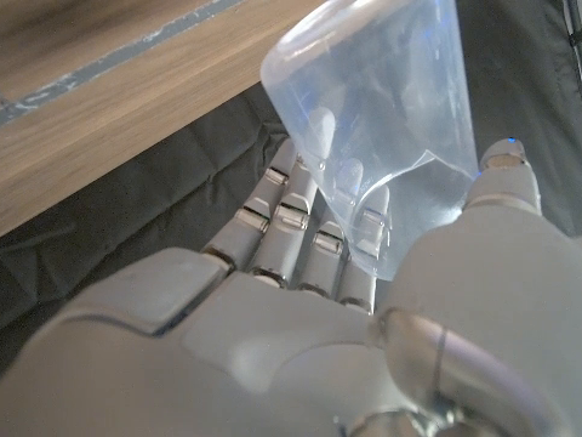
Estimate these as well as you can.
Input: From the camera, how far is the surface at [232, 191]?
Output: 48.2 cm
Input: For this image, determine the depth of the surface at [574, 169].
Output: 63.6 cm
Input: in the picture how much farther away the surface at [566, 43] is than the surface at [169, 149]
Output: 12.5 cm
Input: Which lies at the greater depth: the surface at [294, 179] or the surface at [153, 193]?
Output: the surface at [153, 193]
Input: Any idea how far the surface at [232, 191] is from the surface at [566, 43]?
Output: 86.5 cm
Input: Can you tell how far the surface at [158, 145] is from the camera?
Output: 45.3 cm
